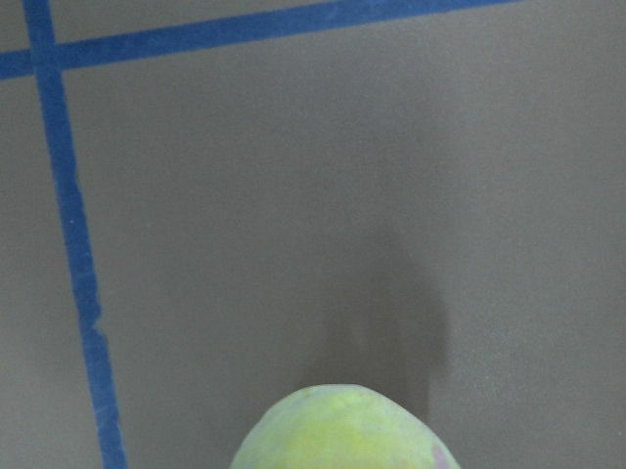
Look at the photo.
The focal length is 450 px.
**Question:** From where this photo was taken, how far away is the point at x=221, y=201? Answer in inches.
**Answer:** 6.8

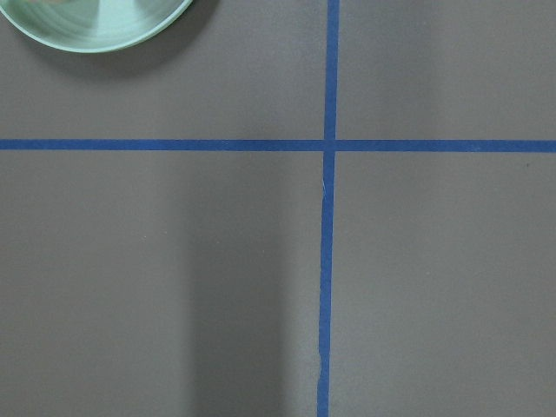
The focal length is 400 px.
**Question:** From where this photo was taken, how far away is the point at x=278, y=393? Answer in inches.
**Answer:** 14.1

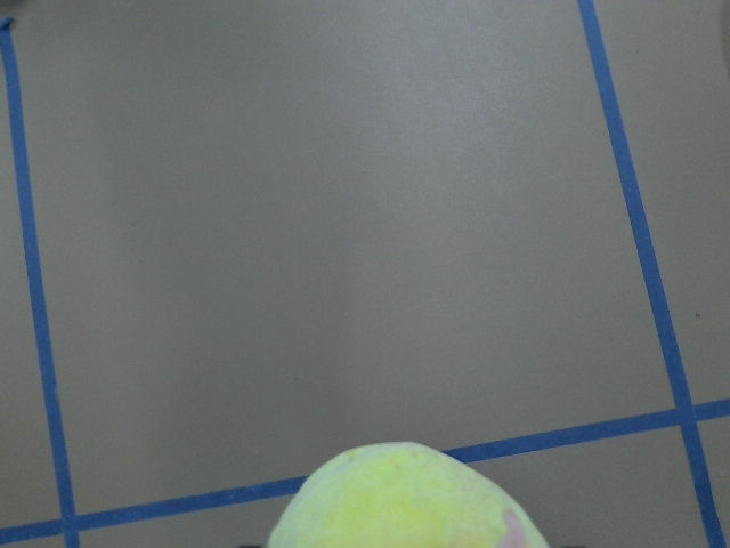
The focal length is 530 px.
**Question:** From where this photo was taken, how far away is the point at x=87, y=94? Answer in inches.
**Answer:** 14.6

